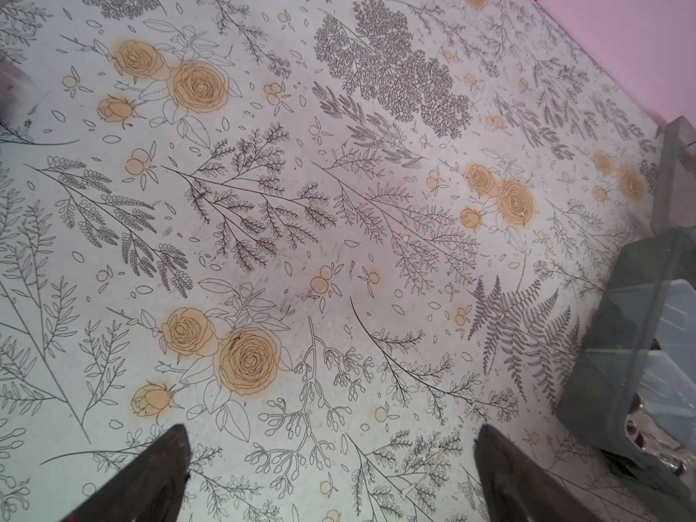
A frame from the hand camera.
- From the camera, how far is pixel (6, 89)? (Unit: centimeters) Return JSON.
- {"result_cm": 17.1}
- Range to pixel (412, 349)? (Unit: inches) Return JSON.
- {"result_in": 8.6}
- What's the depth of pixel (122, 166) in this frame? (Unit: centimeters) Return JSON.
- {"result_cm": 18.3}
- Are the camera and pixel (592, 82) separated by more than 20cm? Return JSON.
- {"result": true}
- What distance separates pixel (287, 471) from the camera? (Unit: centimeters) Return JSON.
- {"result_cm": 17.5}
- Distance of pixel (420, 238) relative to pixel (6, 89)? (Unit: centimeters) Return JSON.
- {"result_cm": 28.6}
